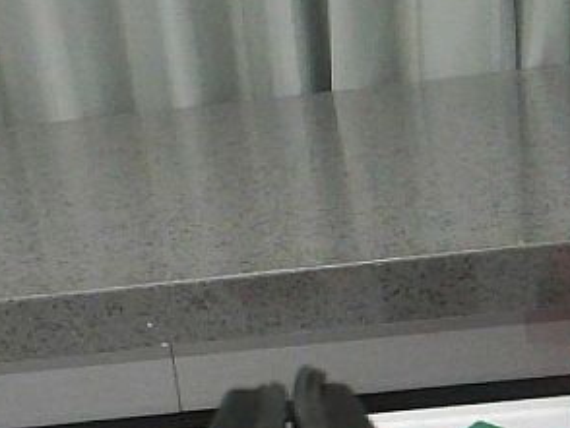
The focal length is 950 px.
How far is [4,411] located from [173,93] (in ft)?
2.070

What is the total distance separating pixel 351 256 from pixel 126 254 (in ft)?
0.500

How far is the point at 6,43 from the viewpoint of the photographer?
45.52 inches

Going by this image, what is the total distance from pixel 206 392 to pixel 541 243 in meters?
0.219

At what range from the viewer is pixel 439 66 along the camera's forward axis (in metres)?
1.141

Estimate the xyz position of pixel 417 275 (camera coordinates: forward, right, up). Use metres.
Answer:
(0.540, 0.076, -0.035)

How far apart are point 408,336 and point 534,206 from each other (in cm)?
11.9

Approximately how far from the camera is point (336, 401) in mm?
116

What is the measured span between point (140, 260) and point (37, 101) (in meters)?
0.630

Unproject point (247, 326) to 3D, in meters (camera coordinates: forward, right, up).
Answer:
(0.554, -0.022, -0.066)

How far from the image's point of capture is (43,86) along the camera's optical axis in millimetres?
1153

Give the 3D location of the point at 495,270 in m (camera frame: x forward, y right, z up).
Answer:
(0.537, 0.119, -0.032)

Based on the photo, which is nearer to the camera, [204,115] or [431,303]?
[431,303]

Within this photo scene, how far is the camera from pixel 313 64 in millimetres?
1157

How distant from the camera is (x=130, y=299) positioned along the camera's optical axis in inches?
21.68

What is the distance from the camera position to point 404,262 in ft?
1.763

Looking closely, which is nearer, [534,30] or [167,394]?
[167,394]

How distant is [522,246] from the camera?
0.532 metres

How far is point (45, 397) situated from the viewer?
0.584 metres

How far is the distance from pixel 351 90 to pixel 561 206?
1.902 feet
